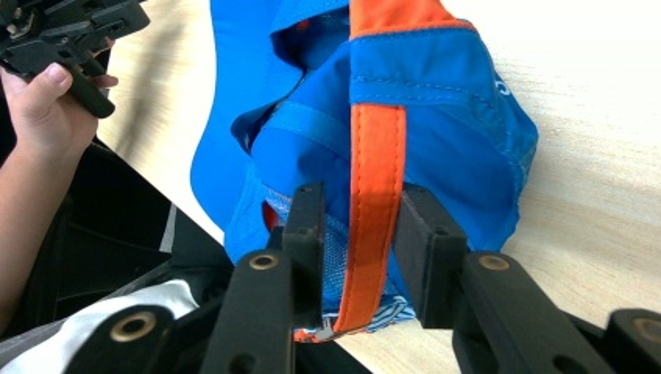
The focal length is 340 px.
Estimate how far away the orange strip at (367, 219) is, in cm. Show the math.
True size: about 1.2 cm
Edge pixels: (349, 218), (394, 222)
Size in the image = sqrt((394 - 349)^2 + (222 - 218)^2) = 45 px
Depth = focal length * true size / size in the image = 340 * 1.2 / 45 = 9.1 cm
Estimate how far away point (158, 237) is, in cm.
158.0
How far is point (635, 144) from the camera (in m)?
0.11
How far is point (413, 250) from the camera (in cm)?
7.9
